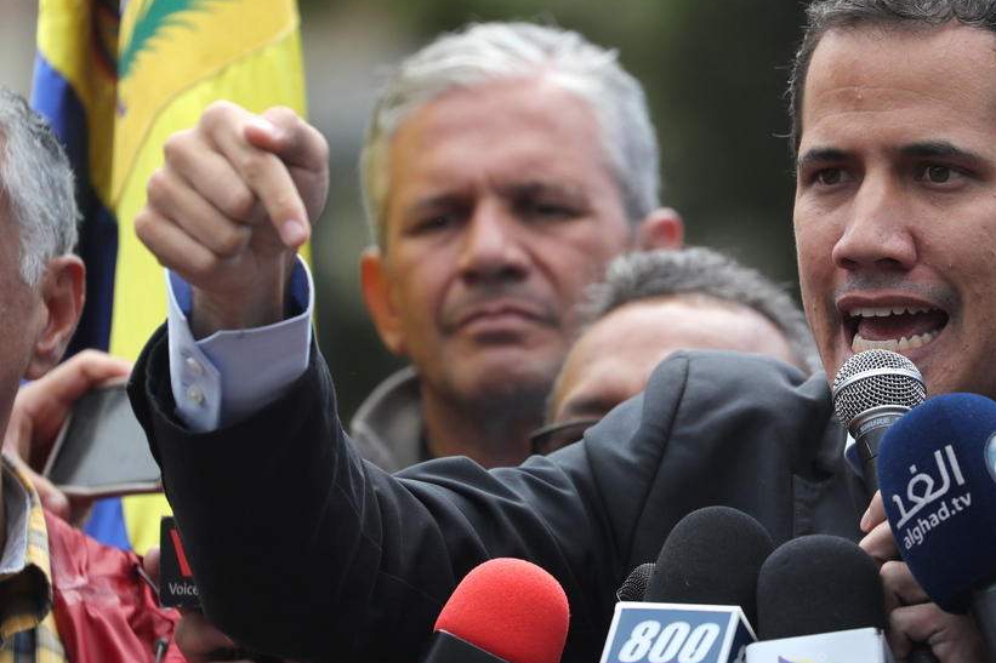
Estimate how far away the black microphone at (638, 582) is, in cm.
491.4
